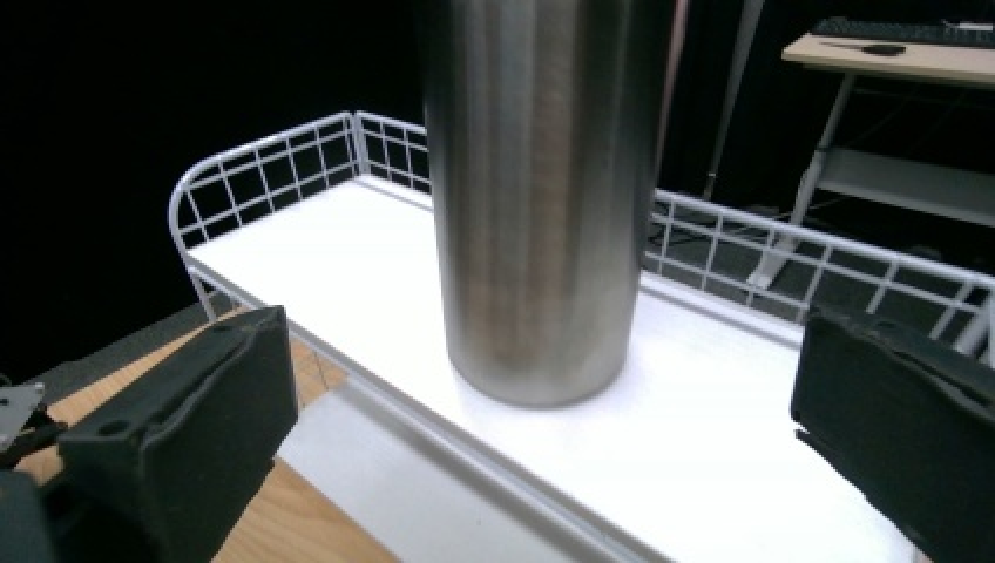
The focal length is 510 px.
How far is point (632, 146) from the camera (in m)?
0.167
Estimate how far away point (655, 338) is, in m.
0.259
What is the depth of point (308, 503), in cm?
39.4
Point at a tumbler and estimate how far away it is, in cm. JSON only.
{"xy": [533, 200], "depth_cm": 16.9}
